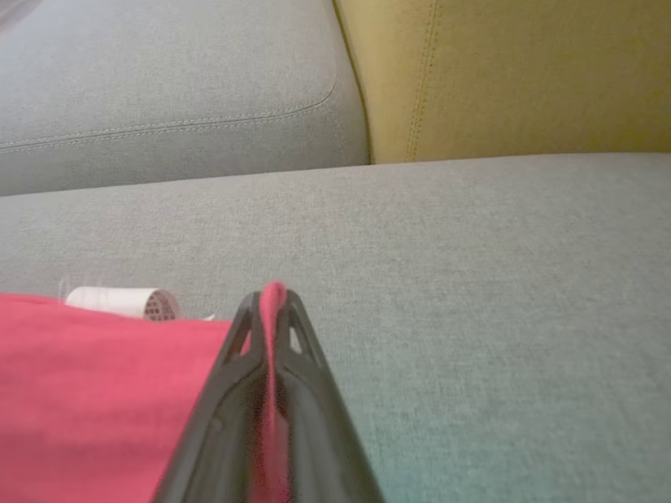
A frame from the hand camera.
Farther one, the yellow backrest at 559,45 or the surface at 377,148?
[1] the yellow backrest at 559,45 [2] the surface at 377,148
=> 2
Estimate the real-world distance between the yellow backrest at 559,45 and the surface at 321,132.
[1] 11 centimeters [2] 21 centimeters
=> 2
Assess if the surface at 328,173 is at a larger distance from the camera than the surface at 390,351.
[1] Yes [2] No
=> 1
